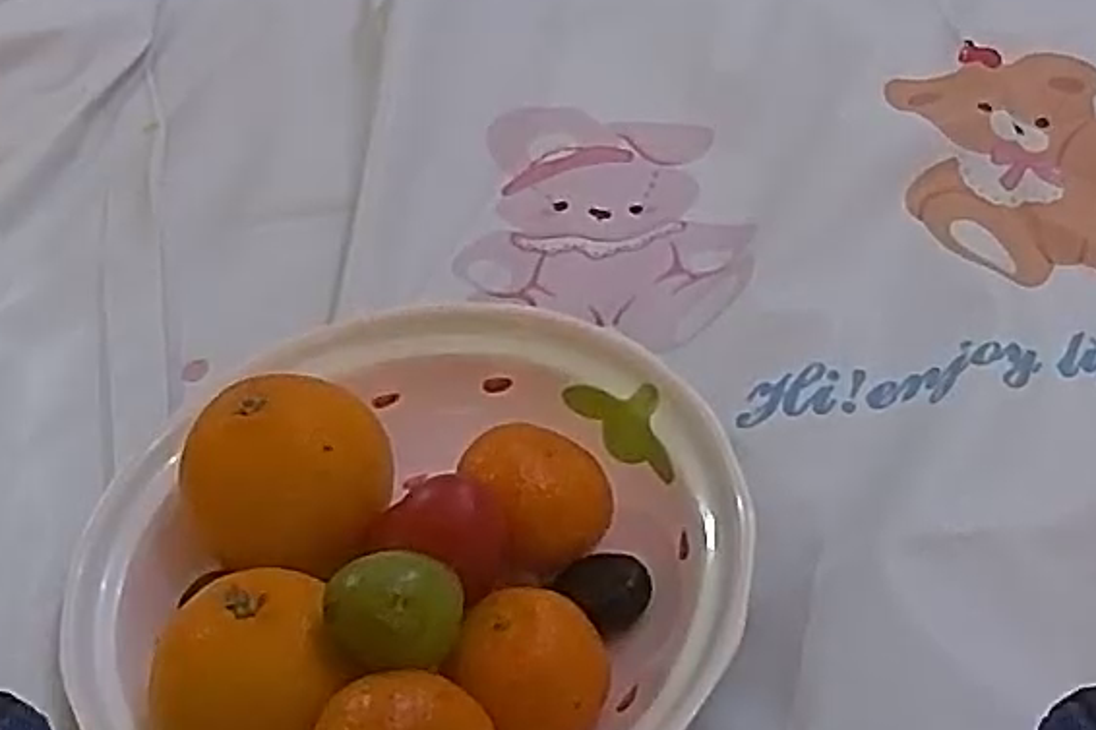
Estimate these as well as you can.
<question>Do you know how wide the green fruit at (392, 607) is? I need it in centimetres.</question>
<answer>3.3</answer>
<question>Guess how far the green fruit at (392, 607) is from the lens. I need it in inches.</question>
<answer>10.7</answer>
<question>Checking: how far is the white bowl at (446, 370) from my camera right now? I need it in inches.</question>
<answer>15.3</answer>
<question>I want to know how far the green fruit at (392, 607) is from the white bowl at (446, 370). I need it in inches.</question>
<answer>5.1</answer>
